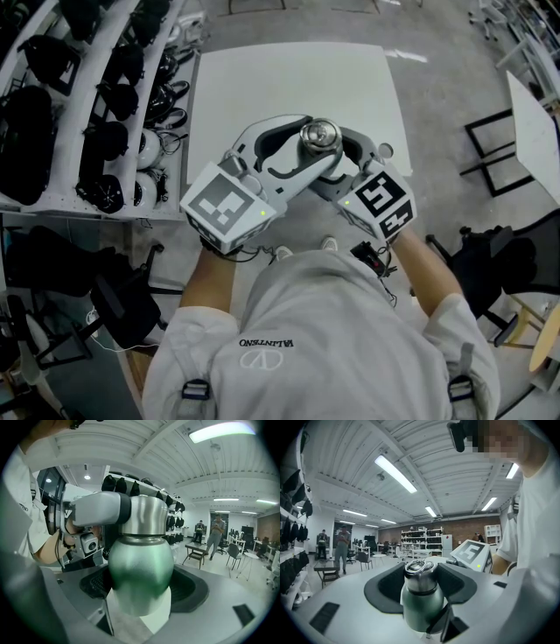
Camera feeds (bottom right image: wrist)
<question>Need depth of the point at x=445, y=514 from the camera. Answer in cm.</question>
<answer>~407.5 cm</answer>
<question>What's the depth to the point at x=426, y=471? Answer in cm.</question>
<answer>~141.5 cm</answer>
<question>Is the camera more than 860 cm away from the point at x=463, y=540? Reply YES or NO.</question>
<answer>NO</answer>
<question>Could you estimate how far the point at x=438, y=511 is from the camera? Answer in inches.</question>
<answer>~131.5 in</answer>
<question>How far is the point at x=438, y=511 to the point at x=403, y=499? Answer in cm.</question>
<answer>~179.5 cm</answer>
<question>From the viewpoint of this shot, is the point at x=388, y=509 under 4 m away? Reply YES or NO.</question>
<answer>YES</answer>
